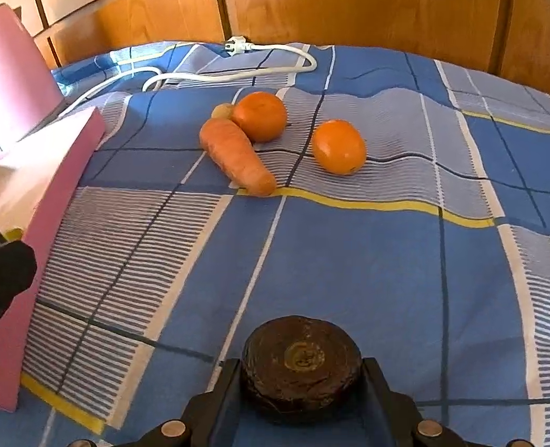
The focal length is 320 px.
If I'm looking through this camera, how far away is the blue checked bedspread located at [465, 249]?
149 mm
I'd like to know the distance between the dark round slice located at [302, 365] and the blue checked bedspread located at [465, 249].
110 mm
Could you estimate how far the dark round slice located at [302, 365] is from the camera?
98 mm
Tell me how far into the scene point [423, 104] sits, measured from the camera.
252 mm
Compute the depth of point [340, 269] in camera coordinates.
151 mm
